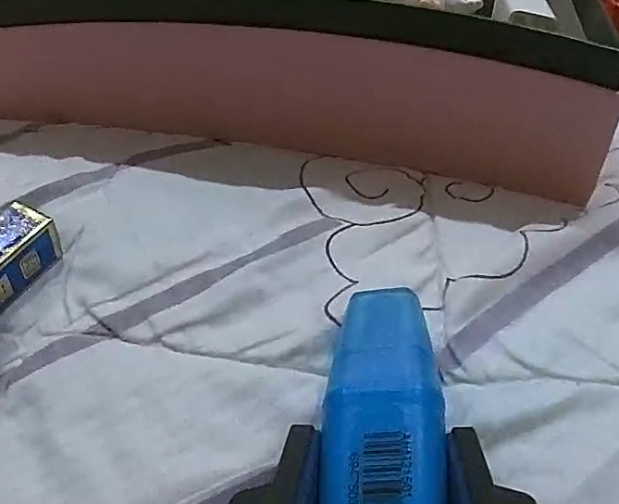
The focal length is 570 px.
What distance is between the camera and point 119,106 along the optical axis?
20.9 centimetres

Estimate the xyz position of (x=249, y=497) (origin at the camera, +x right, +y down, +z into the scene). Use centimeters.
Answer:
(-1.1, 4.0, 8.9)

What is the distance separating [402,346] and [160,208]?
9.6 centimetres

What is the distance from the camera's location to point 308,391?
128mm

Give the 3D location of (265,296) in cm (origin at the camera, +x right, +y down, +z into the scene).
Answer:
(-1.2, 1.1, 15.0)

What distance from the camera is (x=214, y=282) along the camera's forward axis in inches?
6.05

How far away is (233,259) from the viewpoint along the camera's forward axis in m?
0.160

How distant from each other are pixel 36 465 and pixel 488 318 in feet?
0.385

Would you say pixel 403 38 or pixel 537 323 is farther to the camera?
pixel 403 38

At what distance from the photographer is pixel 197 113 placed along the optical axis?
20.3 cm

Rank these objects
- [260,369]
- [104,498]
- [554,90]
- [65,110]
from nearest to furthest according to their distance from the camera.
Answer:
[104,498] → [260,369] → [554,90] → [65,110]

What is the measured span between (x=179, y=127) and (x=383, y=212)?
0.286ft

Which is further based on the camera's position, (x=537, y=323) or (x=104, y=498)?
(x=537, y=323)

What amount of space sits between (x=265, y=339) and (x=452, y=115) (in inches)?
3.72

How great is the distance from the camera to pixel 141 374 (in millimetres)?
131

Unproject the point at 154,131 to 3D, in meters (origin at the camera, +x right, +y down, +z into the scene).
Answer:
(-0.060, -0.047, 0.213)

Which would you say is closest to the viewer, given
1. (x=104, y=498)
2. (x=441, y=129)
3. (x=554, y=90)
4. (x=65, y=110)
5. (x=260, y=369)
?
(x=104, y=498)

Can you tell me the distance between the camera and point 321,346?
138 millimetres

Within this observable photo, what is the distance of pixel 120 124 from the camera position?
0.215 meters

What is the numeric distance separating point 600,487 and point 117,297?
13.0 cm

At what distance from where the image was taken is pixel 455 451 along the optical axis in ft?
0.327

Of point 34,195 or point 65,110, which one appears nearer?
point 34,195

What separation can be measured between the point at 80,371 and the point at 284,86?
11.1 centimetres
